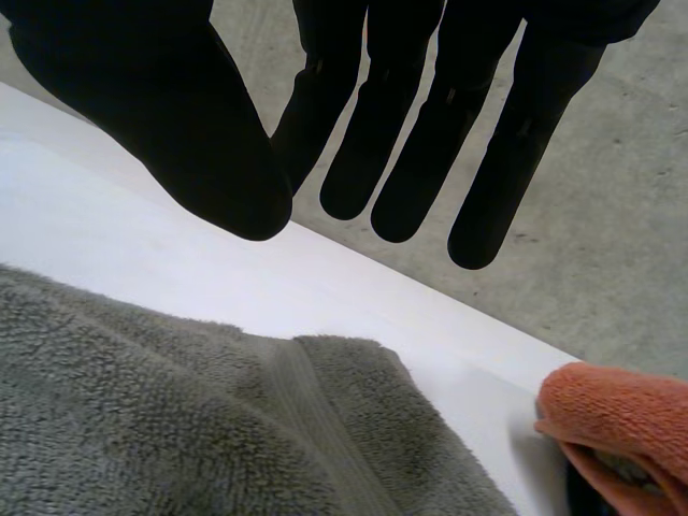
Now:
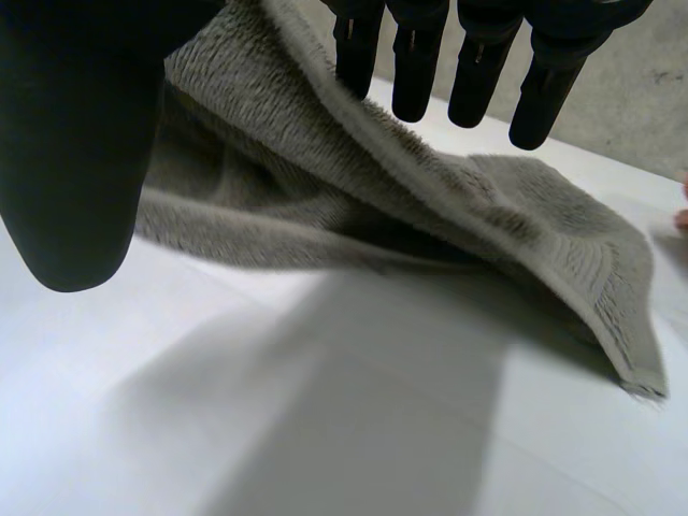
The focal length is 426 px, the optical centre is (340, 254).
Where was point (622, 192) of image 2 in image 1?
[485, 363]
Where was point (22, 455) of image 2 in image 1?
out of view
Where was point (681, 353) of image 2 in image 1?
out of view
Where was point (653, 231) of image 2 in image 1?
[512, 427]
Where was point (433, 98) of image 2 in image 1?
[304, 228]
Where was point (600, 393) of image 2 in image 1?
out of view
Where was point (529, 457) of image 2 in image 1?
out of view
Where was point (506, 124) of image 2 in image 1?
[377, 264]
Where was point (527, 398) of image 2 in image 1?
out of view
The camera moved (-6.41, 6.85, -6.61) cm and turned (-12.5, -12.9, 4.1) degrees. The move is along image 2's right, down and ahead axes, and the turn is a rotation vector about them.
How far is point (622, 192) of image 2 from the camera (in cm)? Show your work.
In image 1: (485, 363)
Lens distortion: small
Without the rotation = (485, 363) rotated by (12.5, 12.9, -4.1) degrees = (602, 259)
Shift in y = 259 - 192 = 67 px
Pixels from centre = 259 - 254 = 5 px
Depth = (focal length · move down - pixels from centre · move ahead) / shift = (426 · 6.85 - 5 · (-6.61)) / 67 = (2918.1 - (-33.05)) / 67 = 2951.15 / 67 = 44.0 cm
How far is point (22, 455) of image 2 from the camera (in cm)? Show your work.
In image 1: out of view, so can't triangulate
Depth ≈ 13.1 cm
